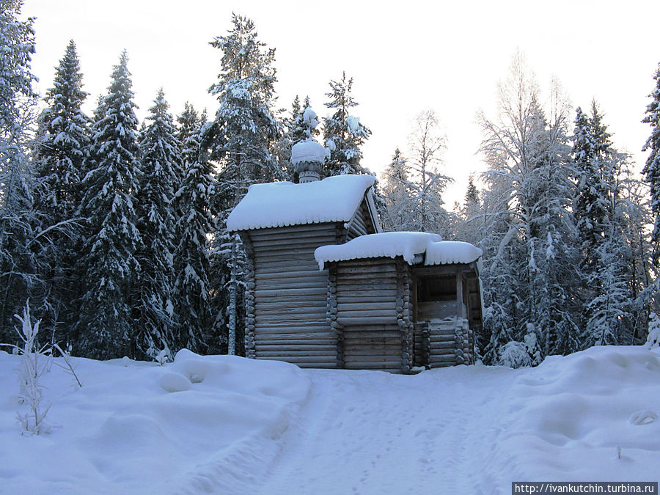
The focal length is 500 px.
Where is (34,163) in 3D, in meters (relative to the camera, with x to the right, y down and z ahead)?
(-11.85, -3.36, 20.19)

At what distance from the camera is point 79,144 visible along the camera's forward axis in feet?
82.4

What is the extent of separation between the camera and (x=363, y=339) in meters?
15.4

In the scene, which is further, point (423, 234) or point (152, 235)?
point (152, 235)

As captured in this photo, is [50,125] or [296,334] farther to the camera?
[50,125]

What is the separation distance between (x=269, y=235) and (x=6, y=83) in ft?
32.5

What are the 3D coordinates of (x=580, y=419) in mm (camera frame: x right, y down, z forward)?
(3515, 2408, 7055)

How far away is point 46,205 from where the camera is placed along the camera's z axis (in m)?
23.7

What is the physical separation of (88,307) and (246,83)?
1263 cm

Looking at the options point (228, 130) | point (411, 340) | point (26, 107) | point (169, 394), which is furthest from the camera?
point (228, 130)

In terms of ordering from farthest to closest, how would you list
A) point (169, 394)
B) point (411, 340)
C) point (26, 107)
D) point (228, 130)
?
point (228, 130)
point (26, 107)
point (411, 340)
point (169, 394)

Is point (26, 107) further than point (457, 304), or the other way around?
point (26, 107)

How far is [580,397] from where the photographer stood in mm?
7598

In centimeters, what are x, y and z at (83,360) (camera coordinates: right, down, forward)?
(-597, 274, 1219)

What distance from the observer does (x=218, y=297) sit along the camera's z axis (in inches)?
1110

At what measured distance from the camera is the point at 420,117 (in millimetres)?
27000

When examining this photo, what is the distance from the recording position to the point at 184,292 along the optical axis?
88.0ft

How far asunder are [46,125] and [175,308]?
10629mm

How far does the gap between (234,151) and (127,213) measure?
575cm

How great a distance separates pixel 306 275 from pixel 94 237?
11.8 m

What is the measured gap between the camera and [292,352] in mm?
16344

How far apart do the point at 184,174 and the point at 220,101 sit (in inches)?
241

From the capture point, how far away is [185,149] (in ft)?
99.9
